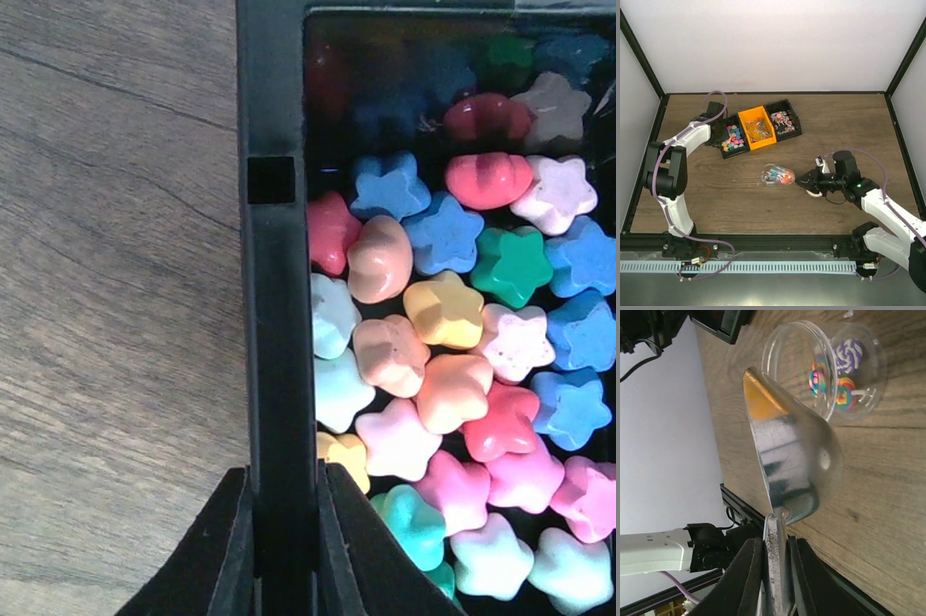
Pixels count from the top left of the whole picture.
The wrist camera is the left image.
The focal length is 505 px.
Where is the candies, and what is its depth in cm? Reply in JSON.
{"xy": [471, 321], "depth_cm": 13.3}
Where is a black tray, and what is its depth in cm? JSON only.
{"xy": [276, 257], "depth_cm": 7.3}
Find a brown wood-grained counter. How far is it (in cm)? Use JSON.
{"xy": [35, 321], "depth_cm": 14.7}
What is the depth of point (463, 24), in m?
0.08
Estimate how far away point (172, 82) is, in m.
0.15
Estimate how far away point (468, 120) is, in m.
0.12
